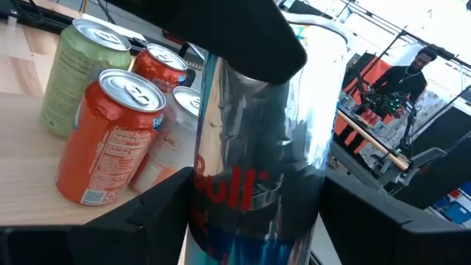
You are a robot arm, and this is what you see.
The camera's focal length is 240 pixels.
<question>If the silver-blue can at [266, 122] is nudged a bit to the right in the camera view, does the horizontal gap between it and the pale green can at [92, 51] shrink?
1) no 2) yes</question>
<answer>1</answer>
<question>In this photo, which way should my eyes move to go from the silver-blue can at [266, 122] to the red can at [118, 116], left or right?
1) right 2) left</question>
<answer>2</answer>
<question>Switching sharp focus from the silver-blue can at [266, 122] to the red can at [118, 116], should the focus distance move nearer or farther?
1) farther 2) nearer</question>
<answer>1</answer>
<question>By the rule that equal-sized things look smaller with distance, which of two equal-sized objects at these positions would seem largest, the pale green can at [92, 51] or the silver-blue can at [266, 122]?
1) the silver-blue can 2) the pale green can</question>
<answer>1</answer>
